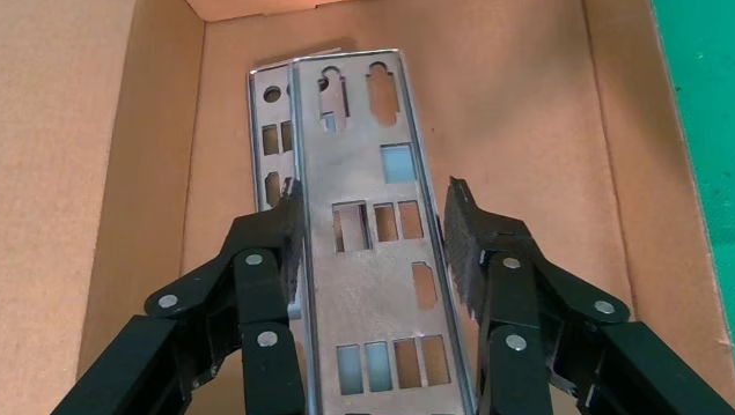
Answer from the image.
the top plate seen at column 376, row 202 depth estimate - 0.170 m.
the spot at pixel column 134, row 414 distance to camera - 0.084 m.
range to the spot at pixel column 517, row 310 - 0.105 m.
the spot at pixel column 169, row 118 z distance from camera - 0.197 m.
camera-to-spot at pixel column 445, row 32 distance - 0.209 m.
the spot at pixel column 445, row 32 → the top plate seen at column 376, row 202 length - 0.087 m.
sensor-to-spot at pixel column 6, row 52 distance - 0.177 m.
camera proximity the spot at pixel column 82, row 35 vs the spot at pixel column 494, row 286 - The spot at pixel column 494, row 286.
